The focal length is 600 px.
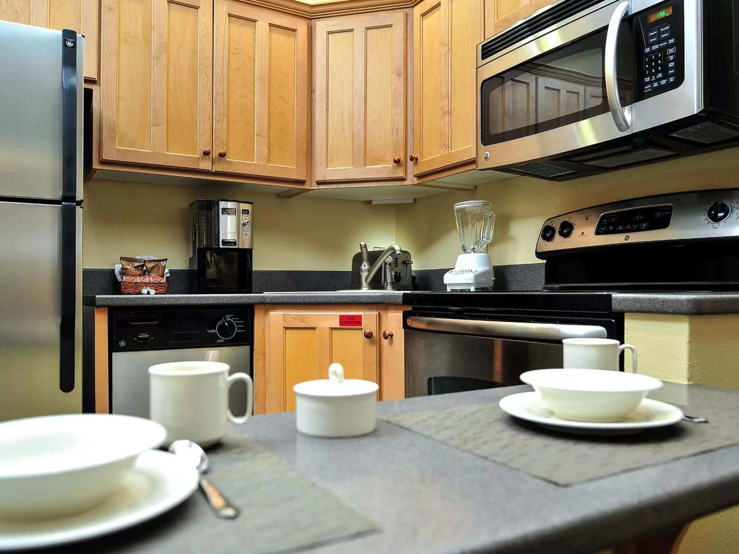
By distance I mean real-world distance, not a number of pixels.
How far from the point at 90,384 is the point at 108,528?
2051mm

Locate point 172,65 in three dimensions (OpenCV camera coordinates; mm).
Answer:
(-844, -906, 2569)

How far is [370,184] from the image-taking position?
2852 millimetres

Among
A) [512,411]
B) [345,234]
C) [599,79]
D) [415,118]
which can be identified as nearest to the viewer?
[512,411]

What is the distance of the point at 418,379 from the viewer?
2222mm

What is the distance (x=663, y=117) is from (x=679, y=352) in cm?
68

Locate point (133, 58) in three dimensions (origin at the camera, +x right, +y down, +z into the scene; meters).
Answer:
(-0.98, -0.91, 2.49)

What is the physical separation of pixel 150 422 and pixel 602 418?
1.42 ft

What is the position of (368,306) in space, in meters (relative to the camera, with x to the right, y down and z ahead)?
(0.00, 0.12, 2.44)

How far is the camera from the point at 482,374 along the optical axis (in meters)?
1.90

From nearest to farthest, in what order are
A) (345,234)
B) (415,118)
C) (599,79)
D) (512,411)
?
(512,411) < (599,79) < (415,118) < (345,234)

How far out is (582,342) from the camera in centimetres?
83

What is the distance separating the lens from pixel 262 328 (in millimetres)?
2485

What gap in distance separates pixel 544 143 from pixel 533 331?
0.69m

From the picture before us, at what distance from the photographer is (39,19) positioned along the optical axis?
2.30 m

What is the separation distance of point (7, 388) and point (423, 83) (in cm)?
203

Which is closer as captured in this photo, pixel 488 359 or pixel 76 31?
pixel 488 359

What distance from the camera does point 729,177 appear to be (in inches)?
72.8

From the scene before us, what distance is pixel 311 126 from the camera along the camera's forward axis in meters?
2.88

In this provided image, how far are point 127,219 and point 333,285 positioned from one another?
110cm

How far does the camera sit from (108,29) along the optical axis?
7.95 feet

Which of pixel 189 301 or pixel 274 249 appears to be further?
pixel 274 249

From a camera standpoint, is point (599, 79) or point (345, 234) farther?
point (345, 234)
